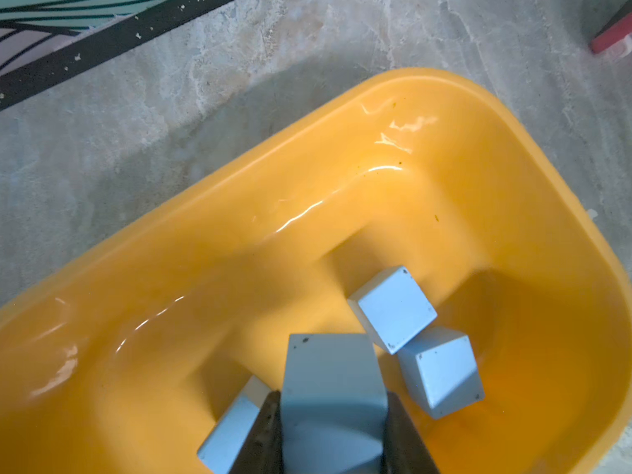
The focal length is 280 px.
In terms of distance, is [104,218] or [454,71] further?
[454,71]

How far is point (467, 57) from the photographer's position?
0.201 m

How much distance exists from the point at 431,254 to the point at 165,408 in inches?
6.75

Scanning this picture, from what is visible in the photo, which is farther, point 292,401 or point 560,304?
point 560,304

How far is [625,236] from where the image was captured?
0.603 feet

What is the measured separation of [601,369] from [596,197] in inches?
5.26

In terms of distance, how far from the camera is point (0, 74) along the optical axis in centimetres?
20.1

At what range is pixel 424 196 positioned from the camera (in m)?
0.178

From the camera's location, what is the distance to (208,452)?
12.2cm

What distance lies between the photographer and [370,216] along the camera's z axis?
173 mm

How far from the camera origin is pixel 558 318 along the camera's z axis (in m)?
0.134

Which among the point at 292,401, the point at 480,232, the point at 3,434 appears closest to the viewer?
the point at 292,401

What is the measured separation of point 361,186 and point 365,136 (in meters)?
0.035

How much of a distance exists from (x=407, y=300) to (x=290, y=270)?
68 millimetres

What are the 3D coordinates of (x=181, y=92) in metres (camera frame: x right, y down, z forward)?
(-0.087, -0.088, 0.188)

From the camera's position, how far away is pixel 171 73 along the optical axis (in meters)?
0.190

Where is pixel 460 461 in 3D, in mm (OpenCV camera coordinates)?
(68, 99, 125)

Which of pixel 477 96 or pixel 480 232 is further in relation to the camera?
pixel 480 232

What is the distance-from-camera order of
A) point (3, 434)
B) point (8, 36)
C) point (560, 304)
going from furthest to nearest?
point (8, 36)
point (560, 304)
point (3, 434)

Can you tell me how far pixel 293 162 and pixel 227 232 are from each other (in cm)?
4.7

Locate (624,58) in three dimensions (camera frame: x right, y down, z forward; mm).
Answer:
(241, -130, 208)

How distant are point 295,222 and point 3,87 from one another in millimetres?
213

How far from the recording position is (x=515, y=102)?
0.197 m
